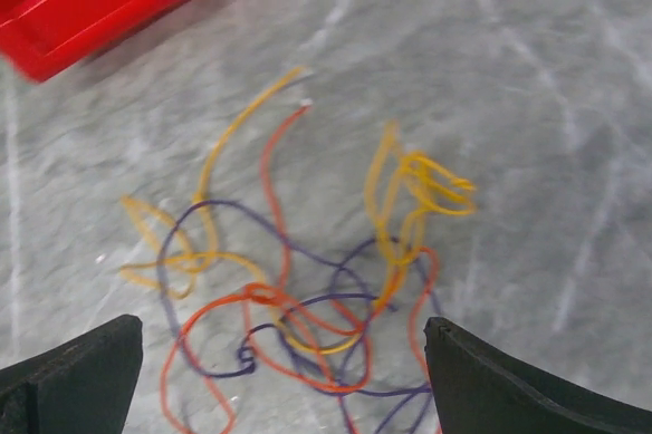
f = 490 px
Looking at the image, how far left or right of the fingertips is the red bin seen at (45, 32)?
(1) left by 10 cm
(2) right by 10 cm
1
At what distance from the camera does the red bin appear?
(1) 6 cm
(2) 4 cm
(3) 11 cm
(4) 20 cm
4
